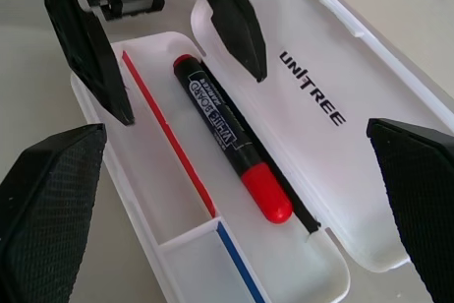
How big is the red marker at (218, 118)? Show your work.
Actual size ~ 12.9 cm
Edges: (179, 57), (285, 220)
Size in the image = sqrt((285 - 179)**2 + (220 - 57)**2) = 194 px
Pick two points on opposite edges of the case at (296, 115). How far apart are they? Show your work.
Actual size ~ 15.8 cm
Edges: (148, 256), (376, 40)
Size in the image = sqrt((376 - 148)**2 + (256 - 40)**2) = 314 px
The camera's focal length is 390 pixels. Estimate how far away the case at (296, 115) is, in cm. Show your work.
Depth = focal length * actual size / size in the image = 390 * 15.8 / 314 = 19.6 cm
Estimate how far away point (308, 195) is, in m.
0.226
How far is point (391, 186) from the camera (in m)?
0.091
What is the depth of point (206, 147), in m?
0.248
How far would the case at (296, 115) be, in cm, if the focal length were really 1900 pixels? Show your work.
Depth = focal length * actual size / size in the image = 1900 * 15.8 / 314 = 95.6 cm
